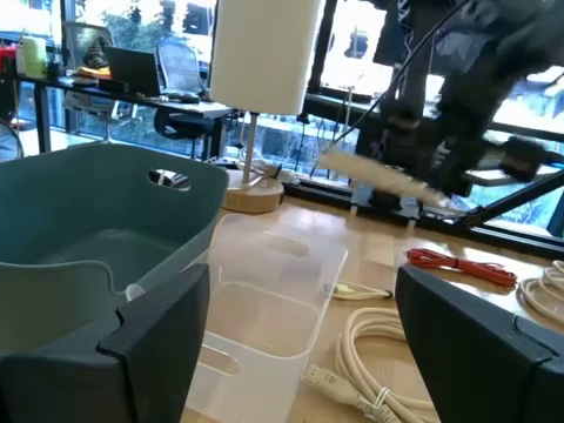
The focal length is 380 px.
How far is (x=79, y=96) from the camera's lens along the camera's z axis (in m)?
3.121

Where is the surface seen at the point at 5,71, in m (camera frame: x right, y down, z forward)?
(-1.515, -0.768, 2.006)

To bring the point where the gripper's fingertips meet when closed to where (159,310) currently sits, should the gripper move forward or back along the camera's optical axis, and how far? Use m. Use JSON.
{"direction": "back", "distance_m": 0.036}

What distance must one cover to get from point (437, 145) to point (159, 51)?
2481mm

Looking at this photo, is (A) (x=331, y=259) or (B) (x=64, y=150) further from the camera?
(A) (x=331, y=259)

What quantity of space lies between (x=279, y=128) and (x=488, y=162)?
9.146 feet

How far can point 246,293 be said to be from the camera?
1.405 feet

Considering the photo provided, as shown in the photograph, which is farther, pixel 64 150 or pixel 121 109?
pixel 121 109

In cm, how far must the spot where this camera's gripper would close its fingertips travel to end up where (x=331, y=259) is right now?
43.1

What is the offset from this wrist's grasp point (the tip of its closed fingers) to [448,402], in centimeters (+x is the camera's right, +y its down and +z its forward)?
(3.0, 2.1, -2.8)

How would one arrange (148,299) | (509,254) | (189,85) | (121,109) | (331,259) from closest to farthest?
(148,299) → (331,259) → (509,254) → (189,85) → (121,109)

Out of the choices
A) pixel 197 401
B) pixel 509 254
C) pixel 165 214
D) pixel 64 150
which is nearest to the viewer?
pixel 197 401

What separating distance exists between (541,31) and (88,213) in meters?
0.525

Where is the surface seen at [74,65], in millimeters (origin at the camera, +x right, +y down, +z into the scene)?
(-1513, -1066, 2701)

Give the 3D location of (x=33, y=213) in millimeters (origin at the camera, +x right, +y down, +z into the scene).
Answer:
(-258, 2, 382)

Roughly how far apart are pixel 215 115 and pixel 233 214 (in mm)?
1719

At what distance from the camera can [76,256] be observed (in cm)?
42.6

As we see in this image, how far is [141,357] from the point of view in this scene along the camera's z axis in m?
0.063

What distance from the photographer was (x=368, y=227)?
675 millimetres

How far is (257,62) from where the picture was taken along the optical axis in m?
0.562

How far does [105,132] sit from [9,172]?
133.24 inches

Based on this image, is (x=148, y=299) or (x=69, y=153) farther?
(x=69, y=153)

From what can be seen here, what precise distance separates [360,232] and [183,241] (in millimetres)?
307

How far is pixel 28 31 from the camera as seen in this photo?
3188mm

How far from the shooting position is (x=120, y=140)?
3.337 metres

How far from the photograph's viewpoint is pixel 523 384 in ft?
0.201

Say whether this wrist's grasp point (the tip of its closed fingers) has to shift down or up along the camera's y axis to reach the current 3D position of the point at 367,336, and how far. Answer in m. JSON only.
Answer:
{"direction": "down", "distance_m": 0.108}
